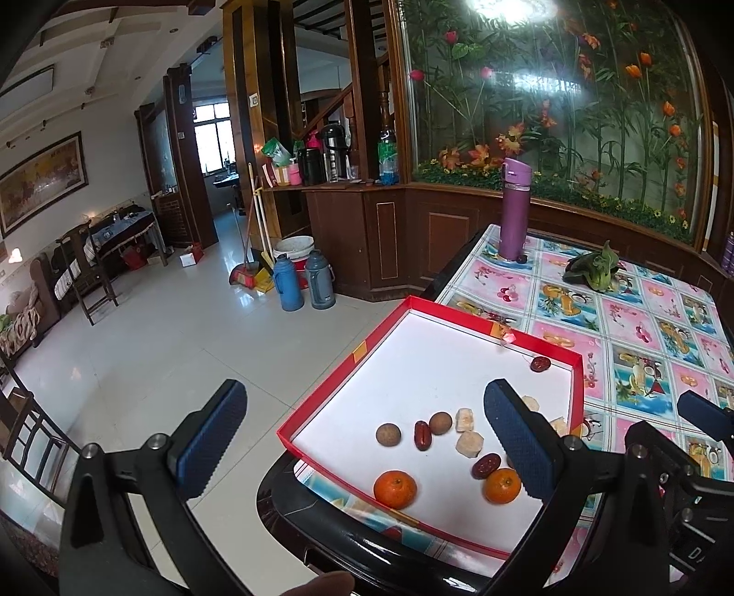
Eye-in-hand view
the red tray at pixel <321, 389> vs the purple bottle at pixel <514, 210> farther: the purple bottle
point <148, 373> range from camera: 1.32m
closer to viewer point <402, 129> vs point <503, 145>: point <503, 145>
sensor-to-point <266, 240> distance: 2.00m
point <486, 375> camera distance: 0.30m
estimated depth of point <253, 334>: 1.60m
